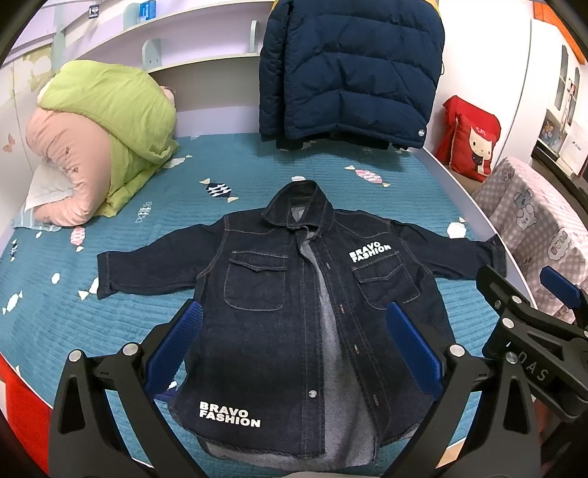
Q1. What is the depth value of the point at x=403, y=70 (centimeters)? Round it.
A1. 49 centimeters

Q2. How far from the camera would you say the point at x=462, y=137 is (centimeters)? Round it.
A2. 83 centimeters

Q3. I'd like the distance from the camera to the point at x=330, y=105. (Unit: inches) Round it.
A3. 24 inches

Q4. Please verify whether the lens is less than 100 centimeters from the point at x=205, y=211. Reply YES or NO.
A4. YES

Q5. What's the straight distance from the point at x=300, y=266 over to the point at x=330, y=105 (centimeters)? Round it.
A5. 50 centimeters

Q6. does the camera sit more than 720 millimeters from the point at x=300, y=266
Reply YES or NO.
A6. NO

